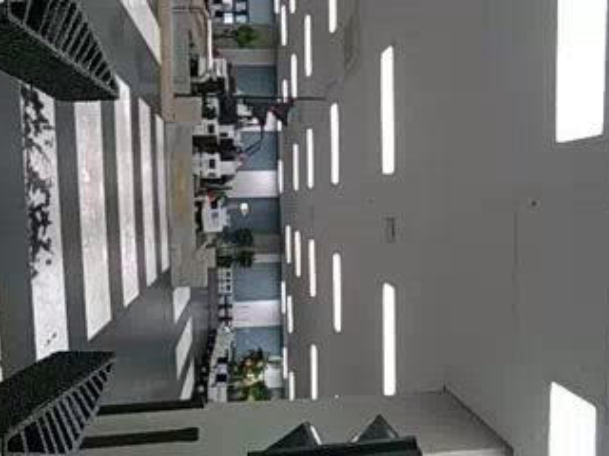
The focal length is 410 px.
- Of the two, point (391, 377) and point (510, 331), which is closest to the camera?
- point (510, 331)
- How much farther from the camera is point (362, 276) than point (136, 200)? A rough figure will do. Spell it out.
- three feet
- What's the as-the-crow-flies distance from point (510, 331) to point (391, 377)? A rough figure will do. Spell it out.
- seven feet
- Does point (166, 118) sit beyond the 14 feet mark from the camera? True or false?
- true
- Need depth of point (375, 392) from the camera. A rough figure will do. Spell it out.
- seventeen feet
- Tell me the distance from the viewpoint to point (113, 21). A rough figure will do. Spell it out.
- thirteen feet
